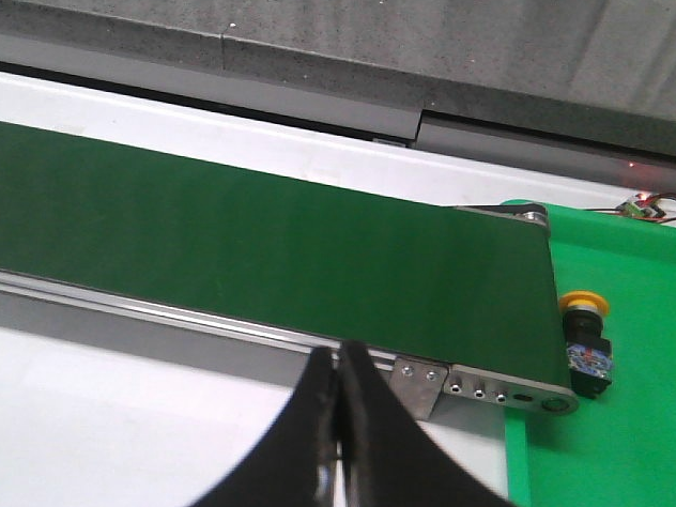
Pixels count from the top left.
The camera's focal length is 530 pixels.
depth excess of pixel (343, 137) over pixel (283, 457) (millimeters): 526
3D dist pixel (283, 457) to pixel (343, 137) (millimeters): 550
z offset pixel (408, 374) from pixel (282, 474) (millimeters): 271
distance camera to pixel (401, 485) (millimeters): 65
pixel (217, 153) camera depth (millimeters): 555
